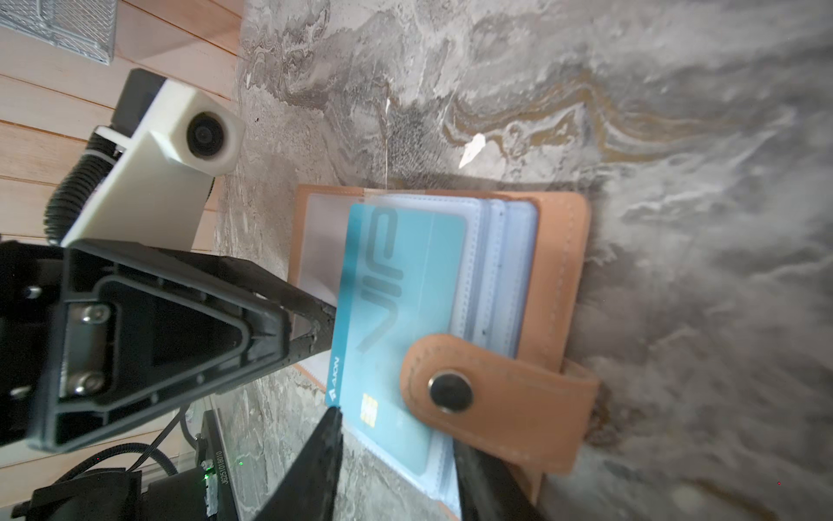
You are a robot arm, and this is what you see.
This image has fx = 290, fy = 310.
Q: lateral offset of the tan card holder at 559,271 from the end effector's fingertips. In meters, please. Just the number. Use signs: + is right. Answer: 0.042
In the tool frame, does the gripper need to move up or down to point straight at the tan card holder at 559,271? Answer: up
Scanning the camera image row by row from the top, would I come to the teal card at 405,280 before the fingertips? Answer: yes
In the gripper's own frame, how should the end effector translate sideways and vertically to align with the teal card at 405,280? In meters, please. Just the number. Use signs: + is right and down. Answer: (0.001, -0.036)
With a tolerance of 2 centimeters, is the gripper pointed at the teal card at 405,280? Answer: no
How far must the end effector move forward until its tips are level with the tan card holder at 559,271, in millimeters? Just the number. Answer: 6
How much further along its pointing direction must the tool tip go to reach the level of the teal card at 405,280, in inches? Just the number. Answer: 1.0
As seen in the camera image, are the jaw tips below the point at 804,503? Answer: no
